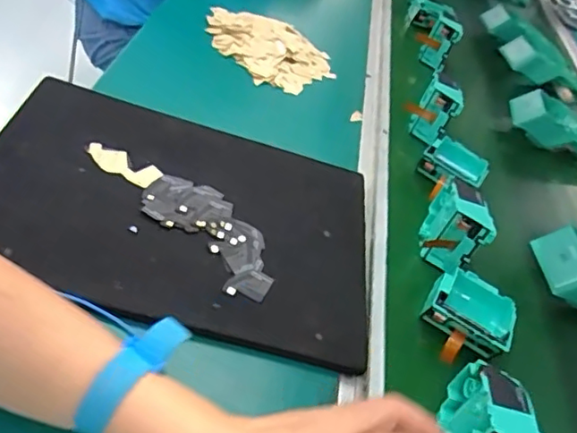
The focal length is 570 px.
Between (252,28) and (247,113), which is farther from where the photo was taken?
(247,113)

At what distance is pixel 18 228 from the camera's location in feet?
1.431

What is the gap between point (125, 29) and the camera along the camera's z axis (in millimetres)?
1065

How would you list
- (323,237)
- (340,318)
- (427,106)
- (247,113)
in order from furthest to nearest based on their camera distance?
1. (247,113)
2. (427,106)
3. (323,237)
4. (340,318)

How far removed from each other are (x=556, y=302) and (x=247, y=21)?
0.534 m

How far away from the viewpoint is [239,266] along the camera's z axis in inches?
18.83

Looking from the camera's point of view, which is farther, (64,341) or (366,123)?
(366,123)

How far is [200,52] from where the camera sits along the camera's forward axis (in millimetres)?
1023

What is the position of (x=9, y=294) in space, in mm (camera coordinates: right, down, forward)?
(-160, 45, 332)

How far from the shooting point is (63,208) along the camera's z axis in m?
0.464

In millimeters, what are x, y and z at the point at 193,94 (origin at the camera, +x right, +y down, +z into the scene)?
(-180, -231, 1087)

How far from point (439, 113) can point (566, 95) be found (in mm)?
457

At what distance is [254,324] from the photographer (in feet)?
1.462

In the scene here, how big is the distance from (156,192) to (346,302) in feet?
0.631

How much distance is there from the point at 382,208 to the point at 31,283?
382 mm

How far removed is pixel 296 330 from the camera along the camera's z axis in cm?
45.3

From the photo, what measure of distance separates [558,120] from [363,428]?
0.671 m

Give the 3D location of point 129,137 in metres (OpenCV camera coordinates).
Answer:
(-0.153, -0.076, 0.554)

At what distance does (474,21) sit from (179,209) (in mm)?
855

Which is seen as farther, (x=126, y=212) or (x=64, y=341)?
(x=126, y=212)

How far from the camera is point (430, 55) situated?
93.6 cm

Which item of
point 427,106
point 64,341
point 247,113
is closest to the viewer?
point 64,341

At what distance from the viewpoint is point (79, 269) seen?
1.420ft
